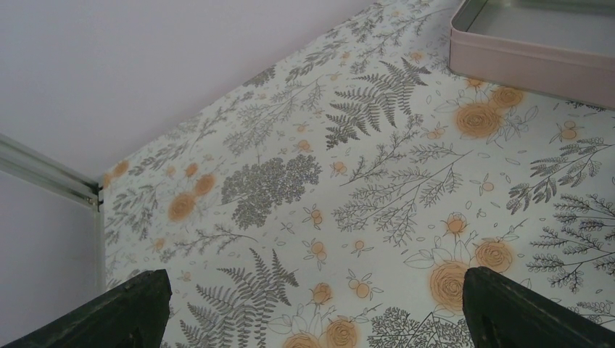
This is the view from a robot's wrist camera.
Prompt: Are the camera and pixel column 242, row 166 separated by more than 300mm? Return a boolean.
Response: True

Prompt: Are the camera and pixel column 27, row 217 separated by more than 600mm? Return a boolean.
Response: False

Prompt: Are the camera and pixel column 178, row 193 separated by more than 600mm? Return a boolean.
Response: False

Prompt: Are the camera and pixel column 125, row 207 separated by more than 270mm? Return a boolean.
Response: True

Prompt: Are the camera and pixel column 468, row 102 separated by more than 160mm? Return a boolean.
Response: True

